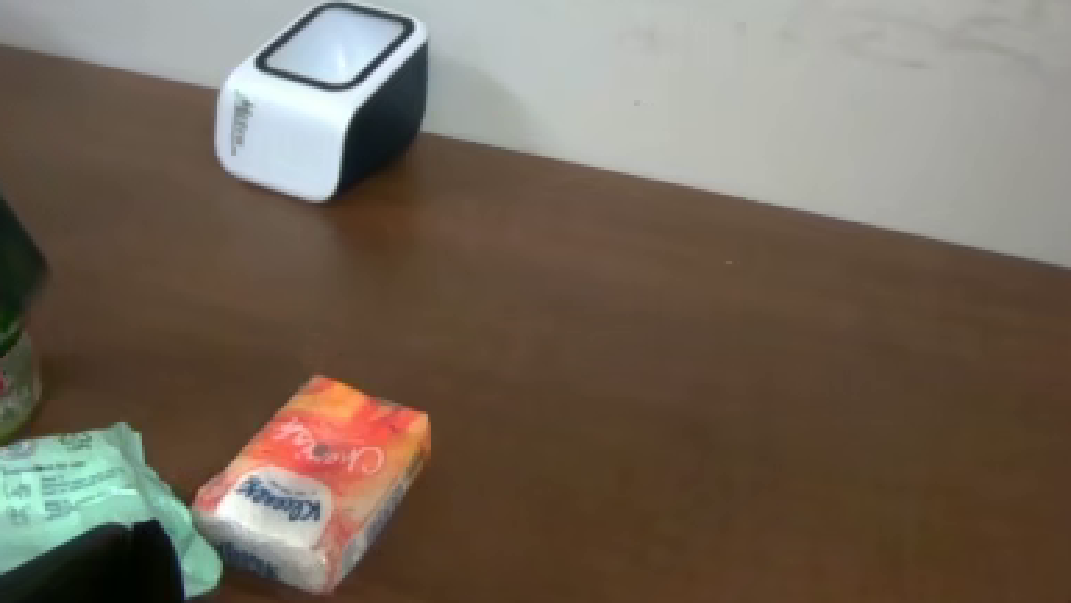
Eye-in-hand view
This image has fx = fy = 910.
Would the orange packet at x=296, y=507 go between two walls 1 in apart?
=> No.
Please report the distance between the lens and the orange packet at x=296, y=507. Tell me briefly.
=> The z-distance from the camera to the orange packet at x=296, y=507 is 296 mm.
